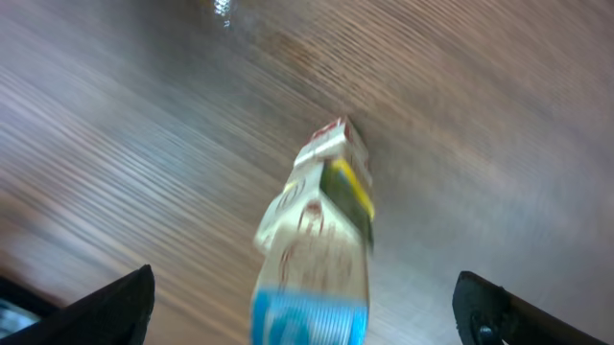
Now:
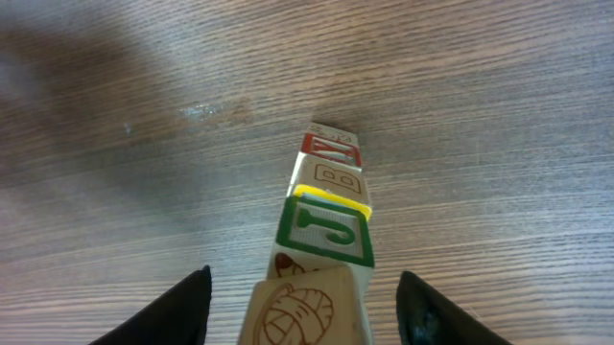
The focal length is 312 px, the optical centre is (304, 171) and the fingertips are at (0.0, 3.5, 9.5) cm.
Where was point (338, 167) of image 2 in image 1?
[361, 168]
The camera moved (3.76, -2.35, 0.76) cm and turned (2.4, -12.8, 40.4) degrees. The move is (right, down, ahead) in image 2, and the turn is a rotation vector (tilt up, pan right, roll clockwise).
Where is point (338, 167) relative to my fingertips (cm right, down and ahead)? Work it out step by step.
Same point in image 1: (361, 168)
Lens distortion: small
With the camera's turn undone = (361, 168) rotated by (-2.4, 12.8, -40.4) degrees = (419, 117)
Disparity in x = 419 - 338 = 81 px
Pixels from centre = 419 - 304 = 115 px
Depth = (focal length * move right - pixels from centre * move ahead) / disparity = (312 * 3.76 - 115 * 0.76) / 81 = (1173.12 - 87.4) / 81 = 1085.72 / 81 = 13.4 cm
Right of the camera = (x - centre x) * depth / focal length = (338 - 304) * 13.4 / 312 = 1.5 cm
Down from the camera = (y - centre y) * depth / focal length = (167 - 171) * 13.4 / 312 = -0.2 cm
From the fingertips = (right, down, depth) - fingertips = (1.5, -0.2, 13.4) - (0.0, 3.5, 9.5) = (1.5, -3.7, 3.9) cm
Would closing now pinch that exact spot? no
